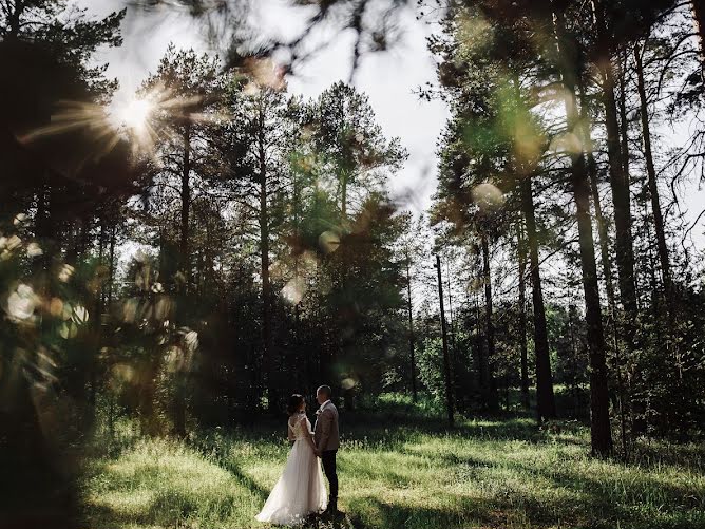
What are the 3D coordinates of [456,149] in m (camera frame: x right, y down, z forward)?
(3.97, -4.38, 19.88)

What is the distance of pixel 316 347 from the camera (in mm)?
27179

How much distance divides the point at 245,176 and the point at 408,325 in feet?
69.4

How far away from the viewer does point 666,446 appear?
12.8m

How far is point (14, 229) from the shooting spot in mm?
7361

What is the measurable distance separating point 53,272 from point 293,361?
20052 mm

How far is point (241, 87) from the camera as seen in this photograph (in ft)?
13.0

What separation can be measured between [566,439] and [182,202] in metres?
16.0

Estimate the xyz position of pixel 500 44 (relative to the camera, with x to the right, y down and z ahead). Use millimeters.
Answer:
(2423, -3576, 8489)

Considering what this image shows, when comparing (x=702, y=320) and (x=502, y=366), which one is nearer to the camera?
(x=702, y=320)

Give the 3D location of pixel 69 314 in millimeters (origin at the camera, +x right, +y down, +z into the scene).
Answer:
(-4164, 732, 7926)

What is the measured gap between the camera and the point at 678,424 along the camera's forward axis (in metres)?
14.5

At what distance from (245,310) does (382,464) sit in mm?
16857

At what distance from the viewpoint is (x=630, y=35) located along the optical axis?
7.09 metres

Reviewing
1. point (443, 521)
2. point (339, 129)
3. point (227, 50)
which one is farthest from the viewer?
point (339, 129)

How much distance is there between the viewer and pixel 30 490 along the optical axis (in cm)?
937

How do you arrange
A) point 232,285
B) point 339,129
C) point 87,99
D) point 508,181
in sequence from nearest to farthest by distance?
point 508,181 < point 87,99 < point 339,129 < point 232,285

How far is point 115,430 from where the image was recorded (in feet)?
70.9

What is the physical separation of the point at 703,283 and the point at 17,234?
1661 centimetres

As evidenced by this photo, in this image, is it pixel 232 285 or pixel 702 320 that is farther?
pixel 232 285

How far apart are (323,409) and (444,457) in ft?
21.0

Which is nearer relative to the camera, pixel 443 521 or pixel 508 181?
pixel 443 521

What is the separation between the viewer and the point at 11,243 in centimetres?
637
